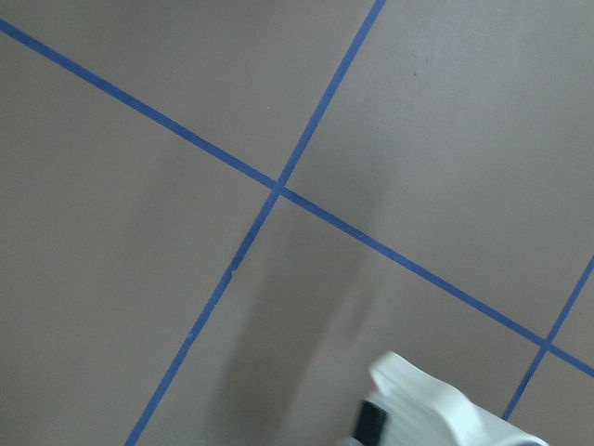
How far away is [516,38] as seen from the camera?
499 millimetres

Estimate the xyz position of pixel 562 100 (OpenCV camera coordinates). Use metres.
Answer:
(0.319, -0.150, 0.517)

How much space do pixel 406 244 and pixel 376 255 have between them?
0.127ft

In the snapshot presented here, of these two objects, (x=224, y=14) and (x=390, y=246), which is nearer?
(x=224, y=14)

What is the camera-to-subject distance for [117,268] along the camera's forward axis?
0.448 m

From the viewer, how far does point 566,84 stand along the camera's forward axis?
51.5 centimetres

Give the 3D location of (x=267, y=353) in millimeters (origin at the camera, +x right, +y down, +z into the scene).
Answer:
(-33, 144, 485)

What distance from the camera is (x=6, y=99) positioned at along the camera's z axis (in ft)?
1.367

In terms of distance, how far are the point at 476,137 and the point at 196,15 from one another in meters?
0.337

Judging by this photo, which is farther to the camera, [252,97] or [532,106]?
[532,106]

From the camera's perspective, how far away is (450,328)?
1.705ft

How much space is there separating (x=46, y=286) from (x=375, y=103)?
1.300 feet

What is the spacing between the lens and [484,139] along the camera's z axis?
504 mm

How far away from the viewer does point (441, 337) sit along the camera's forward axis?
0.519 m

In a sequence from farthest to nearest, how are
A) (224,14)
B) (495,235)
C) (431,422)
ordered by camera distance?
(495,235), (224,14), (431,422)

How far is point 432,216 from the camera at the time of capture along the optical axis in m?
0.503

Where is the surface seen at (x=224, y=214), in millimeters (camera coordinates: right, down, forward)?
(-79, -12, 462)

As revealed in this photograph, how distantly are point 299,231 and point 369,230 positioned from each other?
0.082 m

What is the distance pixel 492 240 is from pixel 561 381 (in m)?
0.214

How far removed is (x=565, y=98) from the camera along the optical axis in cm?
51.7

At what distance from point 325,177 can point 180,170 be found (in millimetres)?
155

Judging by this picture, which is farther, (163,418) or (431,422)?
(163,418)

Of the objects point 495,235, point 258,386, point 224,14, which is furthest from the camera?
point 495,235
